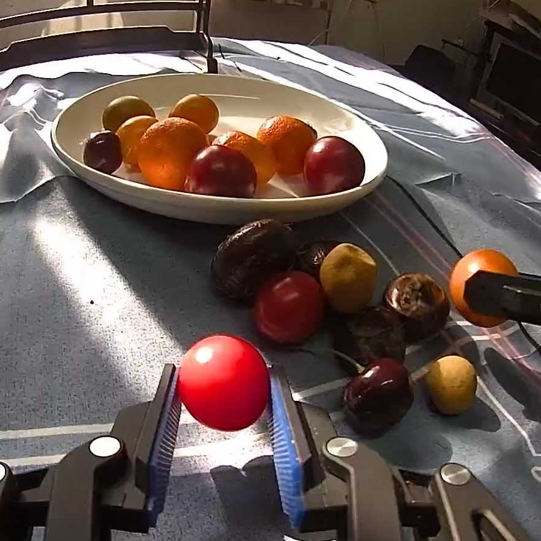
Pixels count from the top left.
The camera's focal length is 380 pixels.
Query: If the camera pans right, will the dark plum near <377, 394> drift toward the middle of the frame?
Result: yes
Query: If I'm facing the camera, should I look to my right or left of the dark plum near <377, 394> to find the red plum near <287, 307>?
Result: right
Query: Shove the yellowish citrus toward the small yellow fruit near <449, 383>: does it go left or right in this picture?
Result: right
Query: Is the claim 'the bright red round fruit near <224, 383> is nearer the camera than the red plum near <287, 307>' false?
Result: no
